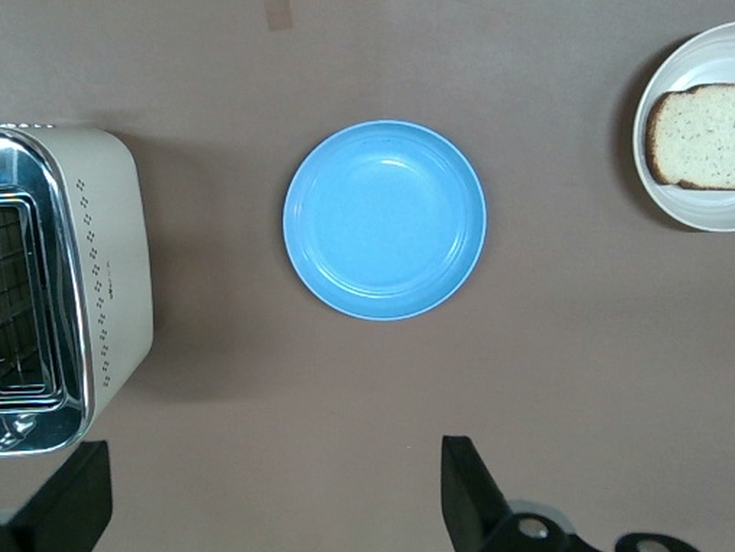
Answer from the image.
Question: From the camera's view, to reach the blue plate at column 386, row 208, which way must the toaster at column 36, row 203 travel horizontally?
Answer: Right

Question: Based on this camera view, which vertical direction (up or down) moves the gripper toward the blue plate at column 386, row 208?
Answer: Up

